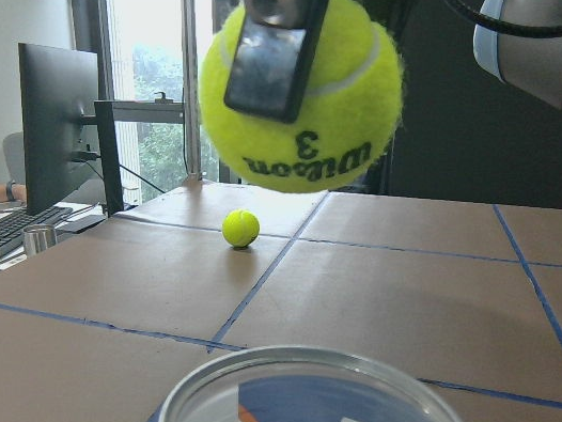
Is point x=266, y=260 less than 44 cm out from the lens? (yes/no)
No.
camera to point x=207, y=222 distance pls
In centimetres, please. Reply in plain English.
The estimated depth of point x=207, y=222 from the camera is 104.4 cm.
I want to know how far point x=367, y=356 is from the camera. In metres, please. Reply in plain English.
Relative to the camera, point x=367, y=356 sits at a depth of 0.558 m.
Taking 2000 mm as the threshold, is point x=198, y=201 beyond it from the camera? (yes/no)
No.
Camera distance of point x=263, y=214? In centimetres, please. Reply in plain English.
Relative to the camera, point x=263, y=214 sits at a depth of 111.3 cm.
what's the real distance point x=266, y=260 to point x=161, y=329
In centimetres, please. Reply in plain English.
The estimated distance from point x=161, y=329 to point x=266, y=260 is 27.3 cm.
